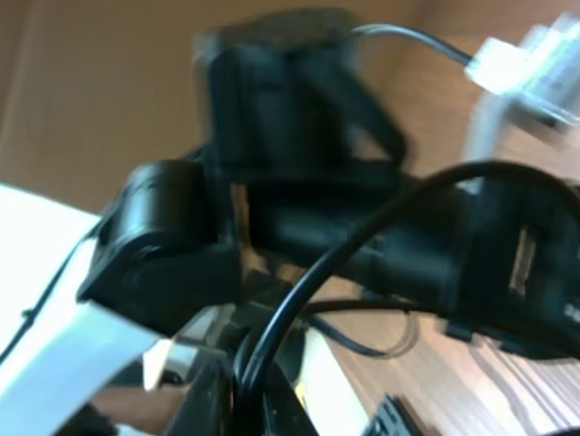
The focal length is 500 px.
In this picture, how far from the camera is pixel (x=218, y=288)?
Answer:
About 23.2 cm.
camera to pixel (x=20, y=145) distance pls
Answer:
About 80.4 cm.
For this image, determine the depth of pixel (x=96, y=247).
Answer:
About 24.0 cm.
How far back is pixel (x=101, y=150) relative to pixel (x=490, y=195), as seen by the camera?
Answer:
About 64.6 cm.
Relative to the camera, is pixel (x=320, y=372) farther off than pixel (x=369, y=203)? True or false?
Answer:
True.
In the actual world, pixel (x=320, y=372) is how far from pixel (x=101, y=150)?
Answer:
About 52.9 cm.
how far pixel (x=96, y=247) from pixel (x=490, y=195)
Answer:
About 17.9 cm.
